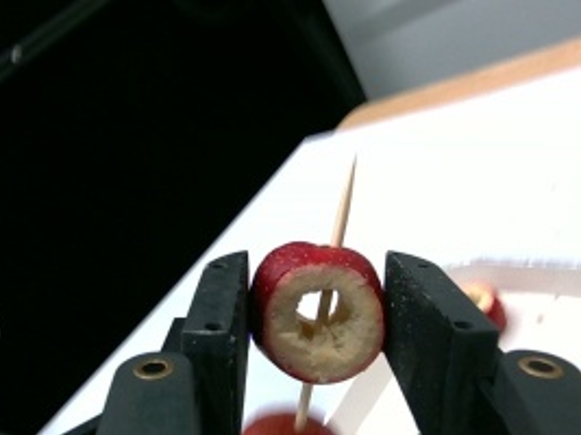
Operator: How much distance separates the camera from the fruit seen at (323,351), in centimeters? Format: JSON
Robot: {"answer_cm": 8}
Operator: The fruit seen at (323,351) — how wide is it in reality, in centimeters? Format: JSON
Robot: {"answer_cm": 2}
